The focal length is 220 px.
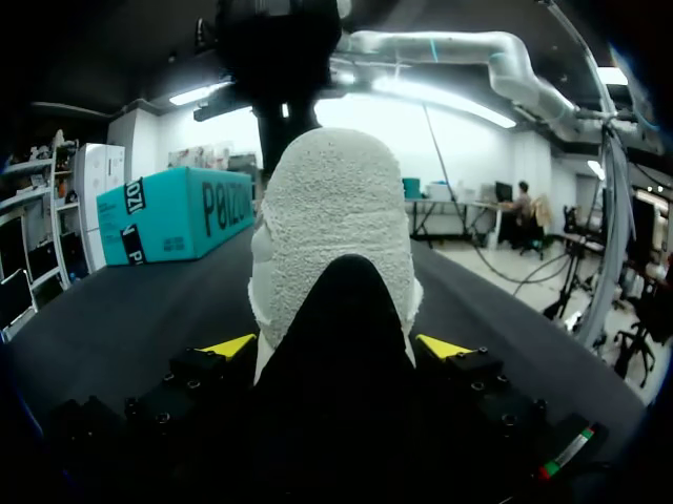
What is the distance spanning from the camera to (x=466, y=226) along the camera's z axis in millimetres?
3417

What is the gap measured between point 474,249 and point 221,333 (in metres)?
3.708

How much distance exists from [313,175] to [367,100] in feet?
11.765

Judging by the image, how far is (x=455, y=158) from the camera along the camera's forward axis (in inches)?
122.29

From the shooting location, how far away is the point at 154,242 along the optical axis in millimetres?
295

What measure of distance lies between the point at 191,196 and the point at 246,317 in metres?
0.258

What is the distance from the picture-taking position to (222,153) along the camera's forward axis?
2704mm

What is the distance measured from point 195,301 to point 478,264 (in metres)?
3.020

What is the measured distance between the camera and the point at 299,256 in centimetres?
8.7

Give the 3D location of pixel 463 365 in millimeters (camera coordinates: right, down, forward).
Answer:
(45, 39, 64)

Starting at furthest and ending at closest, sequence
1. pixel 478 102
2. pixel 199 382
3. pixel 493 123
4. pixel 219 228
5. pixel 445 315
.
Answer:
pixel 493 123, pixel 478 102, pixel 219 228, pixel 445 315, pixel 199 382

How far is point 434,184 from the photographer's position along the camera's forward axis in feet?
9.169

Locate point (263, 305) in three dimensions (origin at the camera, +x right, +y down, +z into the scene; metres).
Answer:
(-0.032, 0.021, 0.091)

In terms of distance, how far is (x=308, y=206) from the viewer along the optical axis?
0.287 ft

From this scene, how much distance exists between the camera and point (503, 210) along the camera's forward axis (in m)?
3.026

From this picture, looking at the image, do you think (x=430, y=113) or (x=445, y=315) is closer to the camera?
(x=445, y=315)

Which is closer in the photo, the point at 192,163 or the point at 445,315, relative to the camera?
the point at 445,315

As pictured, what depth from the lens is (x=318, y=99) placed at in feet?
0.434

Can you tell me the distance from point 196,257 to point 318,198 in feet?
1.073

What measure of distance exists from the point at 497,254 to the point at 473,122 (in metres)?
2.449

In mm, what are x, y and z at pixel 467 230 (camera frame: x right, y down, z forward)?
(2314, -485, 3462)

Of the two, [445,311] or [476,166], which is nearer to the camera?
[445,311]

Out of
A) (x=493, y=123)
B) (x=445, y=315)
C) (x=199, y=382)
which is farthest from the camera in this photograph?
(x=493, y=123)
